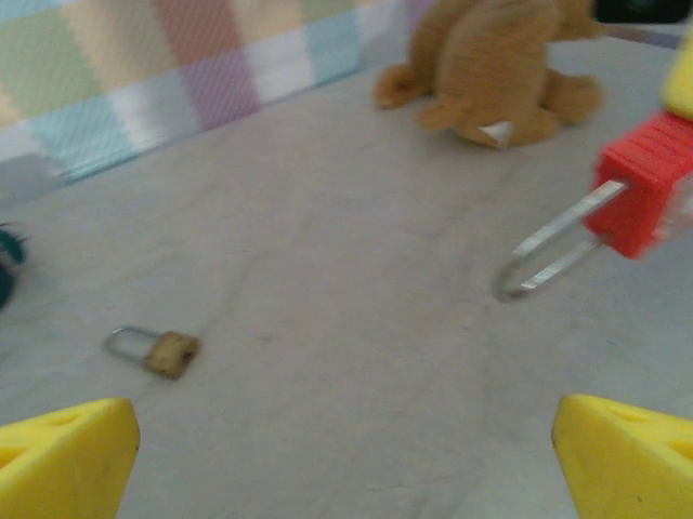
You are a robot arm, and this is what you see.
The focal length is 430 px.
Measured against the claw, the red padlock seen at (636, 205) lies right.
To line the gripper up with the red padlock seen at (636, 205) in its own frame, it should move 84 mm to the right and 34 mm up.
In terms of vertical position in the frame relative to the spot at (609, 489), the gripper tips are further up.
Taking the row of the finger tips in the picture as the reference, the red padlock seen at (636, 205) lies above it.
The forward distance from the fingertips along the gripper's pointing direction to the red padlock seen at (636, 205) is 47 mm.
